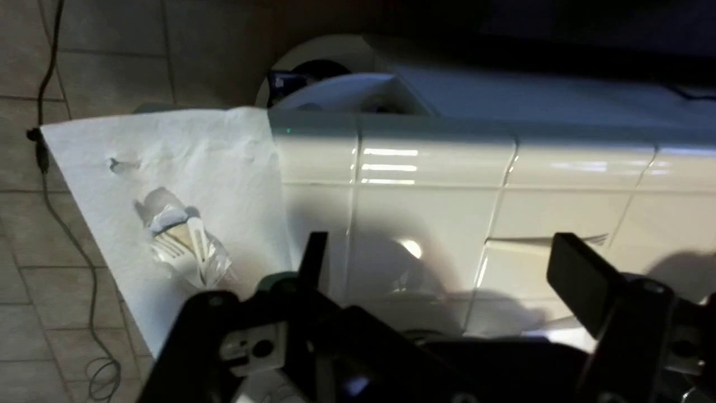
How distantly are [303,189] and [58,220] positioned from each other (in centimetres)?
136.3

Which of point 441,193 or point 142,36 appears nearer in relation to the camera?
point 441,193

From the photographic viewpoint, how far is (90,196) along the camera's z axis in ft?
1.14

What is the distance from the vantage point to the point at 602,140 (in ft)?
1.36

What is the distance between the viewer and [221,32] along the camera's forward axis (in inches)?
45.26

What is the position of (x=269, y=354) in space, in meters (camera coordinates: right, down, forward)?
(-0.026, 0.043, 0.116)

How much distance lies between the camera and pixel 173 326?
0.324 feet

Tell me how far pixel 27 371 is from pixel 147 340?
175.8 cm

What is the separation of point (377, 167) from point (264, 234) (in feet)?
0.42

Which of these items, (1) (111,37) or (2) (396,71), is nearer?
(2) (396,71)

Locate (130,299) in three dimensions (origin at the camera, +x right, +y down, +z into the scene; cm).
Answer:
(-23.1, 9.7, 41.1)

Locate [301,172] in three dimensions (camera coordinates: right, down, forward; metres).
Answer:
(-0.055, -0.028, 0.378)

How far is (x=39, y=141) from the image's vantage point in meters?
1.23

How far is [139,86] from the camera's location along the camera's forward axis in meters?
1.20

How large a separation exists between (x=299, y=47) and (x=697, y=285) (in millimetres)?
958

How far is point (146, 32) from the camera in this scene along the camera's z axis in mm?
1132

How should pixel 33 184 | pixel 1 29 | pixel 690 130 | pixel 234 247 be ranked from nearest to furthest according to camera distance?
pixel 234 247
pixel 690 130
pixel 1 29
pixel 33 184

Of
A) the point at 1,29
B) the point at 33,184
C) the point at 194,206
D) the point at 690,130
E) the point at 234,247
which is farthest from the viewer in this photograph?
the point at 33,184

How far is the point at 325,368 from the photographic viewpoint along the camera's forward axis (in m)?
0.10

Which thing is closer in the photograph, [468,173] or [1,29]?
[468,173]

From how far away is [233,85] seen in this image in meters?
1.22

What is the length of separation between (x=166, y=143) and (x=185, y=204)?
0.202ft

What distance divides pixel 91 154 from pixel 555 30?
658 mm
